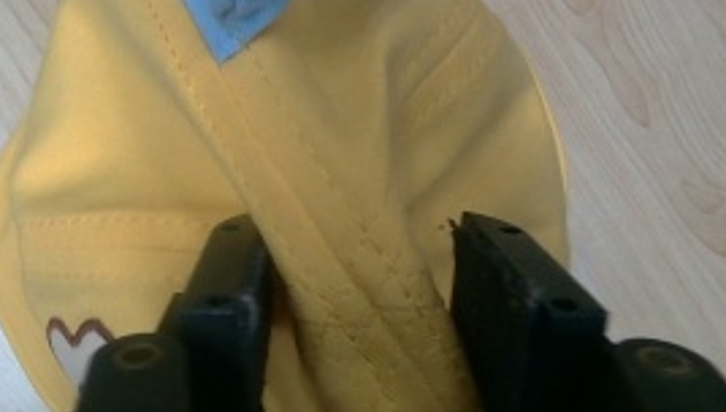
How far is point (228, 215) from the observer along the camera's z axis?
0.095 metres

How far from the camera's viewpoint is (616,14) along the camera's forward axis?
0.821 feet

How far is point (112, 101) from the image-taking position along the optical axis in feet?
0.320

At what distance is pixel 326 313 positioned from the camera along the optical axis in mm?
74

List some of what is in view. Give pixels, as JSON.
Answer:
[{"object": "hat", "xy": [342, 182]}]

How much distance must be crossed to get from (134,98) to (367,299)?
53 millimetres

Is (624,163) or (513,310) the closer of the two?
(513,310)

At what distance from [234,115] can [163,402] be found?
35 mm

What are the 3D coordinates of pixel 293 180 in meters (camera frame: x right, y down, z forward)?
(-0.009, -0.003, 0.073)

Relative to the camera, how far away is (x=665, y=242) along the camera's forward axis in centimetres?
25.7

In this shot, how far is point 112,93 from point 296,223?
47mm

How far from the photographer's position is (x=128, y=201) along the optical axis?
0.311 ft

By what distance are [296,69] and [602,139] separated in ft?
0.664

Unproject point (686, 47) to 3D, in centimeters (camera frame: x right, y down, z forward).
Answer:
(13.3, -6.5, 26.0)

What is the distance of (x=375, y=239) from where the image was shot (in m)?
0.075

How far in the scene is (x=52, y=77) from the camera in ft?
0.353

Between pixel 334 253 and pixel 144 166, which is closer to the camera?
pixel 334 253
